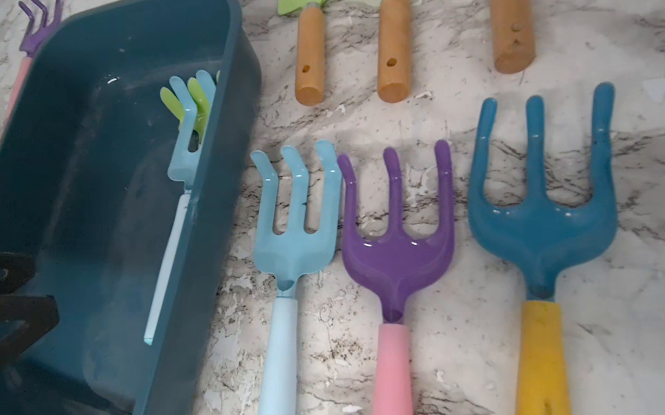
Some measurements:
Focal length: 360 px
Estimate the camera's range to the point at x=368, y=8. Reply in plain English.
The z-distance from the camera to the point at x=368, y=8 is 322 mm.
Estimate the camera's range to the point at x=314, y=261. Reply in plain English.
The z-distance from the camera to the point at x=314, y=261 is 252 mm.
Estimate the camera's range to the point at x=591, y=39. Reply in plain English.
The z-distance from the camera to the point at x=591, y=39 is 260 mm.
